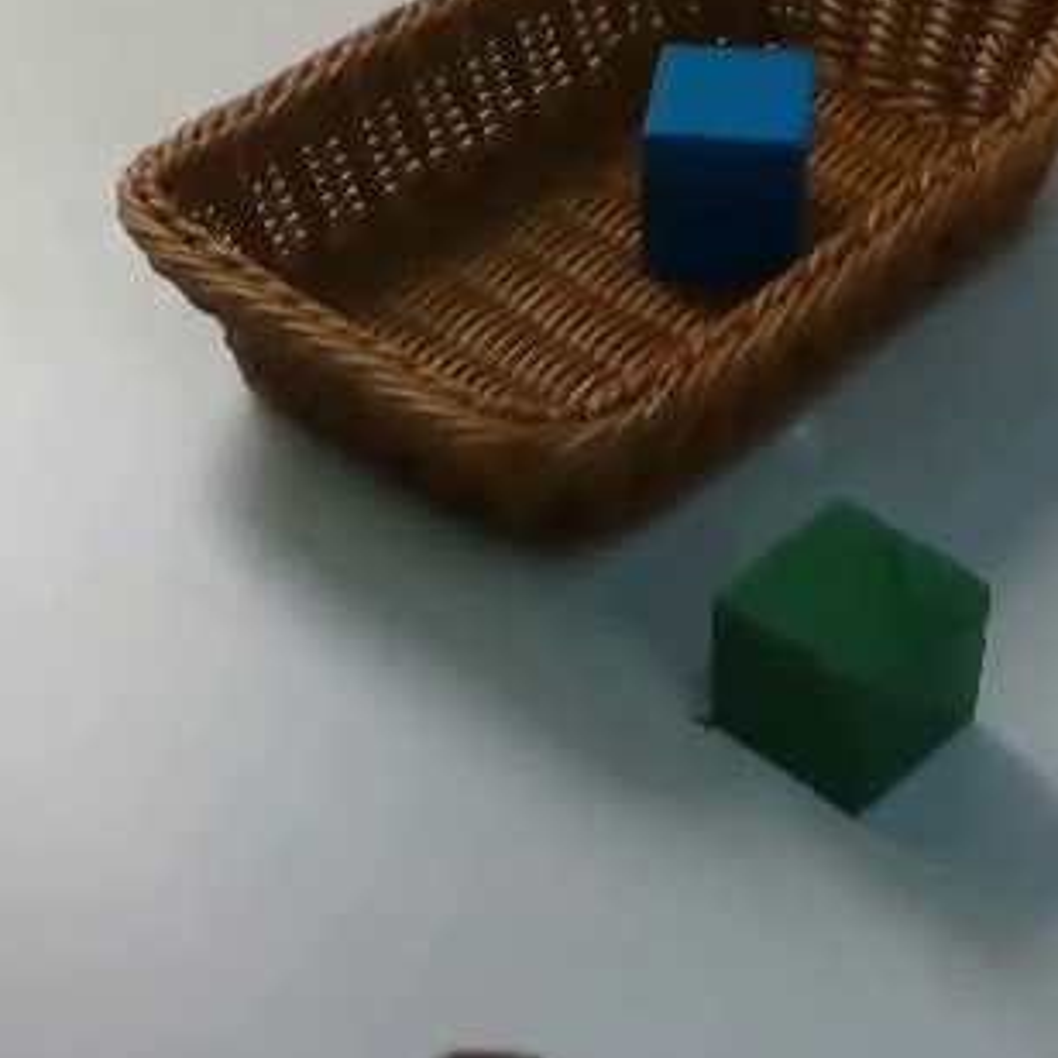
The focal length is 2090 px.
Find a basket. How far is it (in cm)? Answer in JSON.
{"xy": [372, 379], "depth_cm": 55.2}
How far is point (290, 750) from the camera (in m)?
0.552
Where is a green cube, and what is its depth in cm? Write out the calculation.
Location: (846, 654)
Edge pixels: (773, 765), (918, 544)
Span in pixels = √((918 − 773)² + (765 − 544)²) = 264 px
True span ≈ 6.7 cm
Depth = focal length × true span / span in pixels = 2090 × 6.7 / 264 = 53.0 cm
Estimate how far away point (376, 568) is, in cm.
59.8
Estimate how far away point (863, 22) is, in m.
0.737
